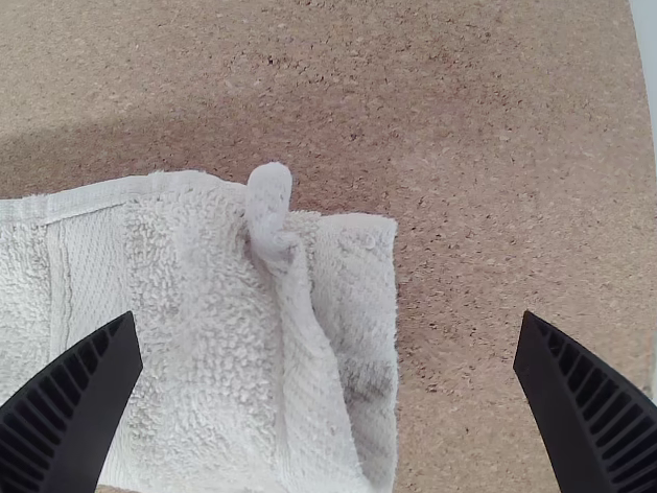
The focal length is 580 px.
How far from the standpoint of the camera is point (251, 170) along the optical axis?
0.548 feet

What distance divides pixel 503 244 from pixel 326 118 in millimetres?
65

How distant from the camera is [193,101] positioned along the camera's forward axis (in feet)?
0.556

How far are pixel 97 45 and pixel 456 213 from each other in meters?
0.132

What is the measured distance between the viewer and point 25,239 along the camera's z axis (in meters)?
0.161

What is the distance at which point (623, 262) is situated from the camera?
0.163m

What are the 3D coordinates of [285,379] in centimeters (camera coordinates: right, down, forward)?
(-1.2, 3.6, 15.2)

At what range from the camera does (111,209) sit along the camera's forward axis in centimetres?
16.2

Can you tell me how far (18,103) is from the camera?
17.1cm

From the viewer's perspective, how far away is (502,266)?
16.3cm

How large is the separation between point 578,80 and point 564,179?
3.6 cm

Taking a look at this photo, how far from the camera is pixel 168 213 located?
0.160 meters

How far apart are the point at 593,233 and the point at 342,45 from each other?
0.099 metres

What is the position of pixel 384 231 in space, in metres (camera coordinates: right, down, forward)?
(0.015, -0.004, 0.159)

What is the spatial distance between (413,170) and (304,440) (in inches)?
3.25

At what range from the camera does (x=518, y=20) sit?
17.1 cm

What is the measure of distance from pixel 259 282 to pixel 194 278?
1.9 cm

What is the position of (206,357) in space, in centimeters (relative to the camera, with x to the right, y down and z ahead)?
(-3.4, 3.1, 15.6)
